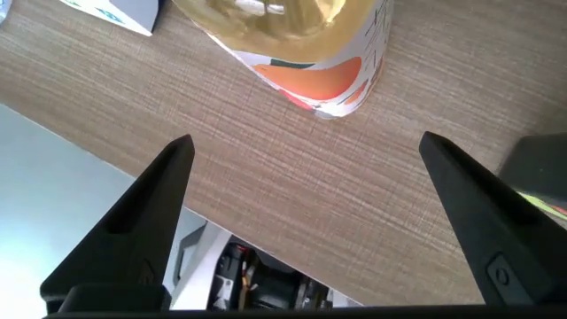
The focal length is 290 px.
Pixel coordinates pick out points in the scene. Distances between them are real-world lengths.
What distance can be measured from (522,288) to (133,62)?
277 millimetres

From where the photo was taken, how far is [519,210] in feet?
0.25

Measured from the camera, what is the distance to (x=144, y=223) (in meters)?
0.08

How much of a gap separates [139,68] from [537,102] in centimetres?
28.3

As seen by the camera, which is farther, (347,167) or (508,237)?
(347,167)

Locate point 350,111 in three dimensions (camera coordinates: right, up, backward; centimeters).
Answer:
(4.0, 2.8, -17.4)

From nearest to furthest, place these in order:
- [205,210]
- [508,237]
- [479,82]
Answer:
[508,237]
[479,82]
[205,210]

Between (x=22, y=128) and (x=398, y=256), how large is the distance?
1.61 metres

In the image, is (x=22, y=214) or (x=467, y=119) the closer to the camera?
(x=467, y=119)

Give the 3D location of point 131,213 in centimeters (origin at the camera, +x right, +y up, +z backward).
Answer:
(-4.2, -1.6, -8.0)

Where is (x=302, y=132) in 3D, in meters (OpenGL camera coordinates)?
(0.013, 0.018, -0.206)

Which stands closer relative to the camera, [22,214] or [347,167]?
[347,167]

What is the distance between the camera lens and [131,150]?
0.24 metres

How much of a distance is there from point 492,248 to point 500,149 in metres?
0.13

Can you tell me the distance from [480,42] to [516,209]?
144 mm

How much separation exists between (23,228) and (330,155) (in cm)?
157.6

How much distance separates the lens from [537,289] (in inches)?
2.48

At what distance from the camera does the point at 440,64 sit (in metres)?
0.18

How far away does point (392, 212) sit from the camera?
19.1cm

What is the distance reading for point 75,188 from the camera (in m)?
1.17

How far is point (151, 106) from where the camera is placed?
23.9 cm

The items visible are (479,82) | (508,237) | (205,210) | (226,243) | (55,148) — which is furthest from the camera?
(55,148)

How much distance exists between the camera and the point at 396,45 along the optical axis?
190 mm
